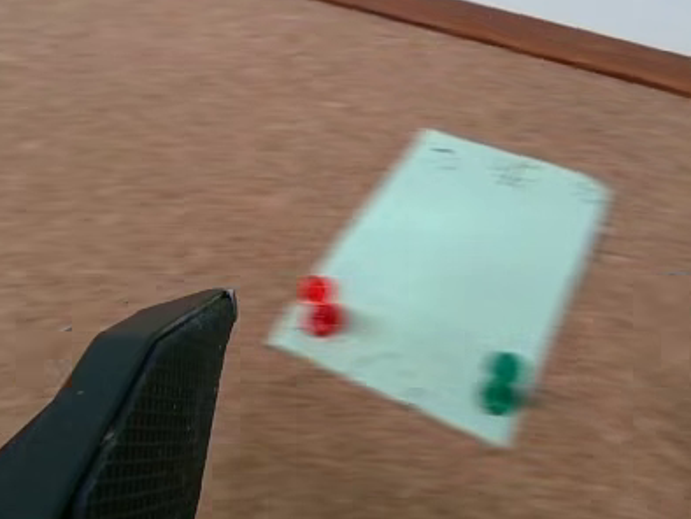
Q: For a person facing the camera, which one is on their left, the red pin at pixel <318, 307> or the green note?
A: the green note
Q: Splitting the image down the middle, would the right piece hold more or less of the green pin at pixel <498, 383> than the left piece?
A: more
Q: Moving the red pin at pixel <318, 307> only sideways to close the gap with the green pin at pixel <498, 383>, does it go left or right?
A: right
